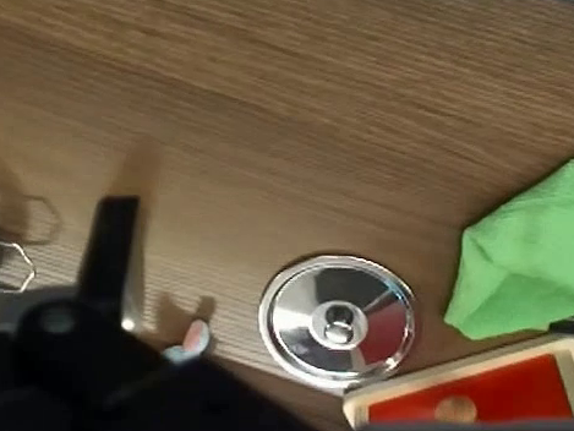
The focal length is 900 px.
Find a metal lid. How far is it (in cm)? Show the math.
Pixel: (339, 314)
Edges: (260, 322), (414, 322)
Apparent size = 414 − 260 = 154 px
Real size ≈ 9.5 cm
Depth = focal length × real size / apparent size = 900 × 9.5 / 154 = 55.5 cm
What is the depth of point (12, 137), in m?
0.54
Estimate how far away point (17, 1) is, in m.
0.50
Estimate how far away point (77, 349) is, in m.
0.11
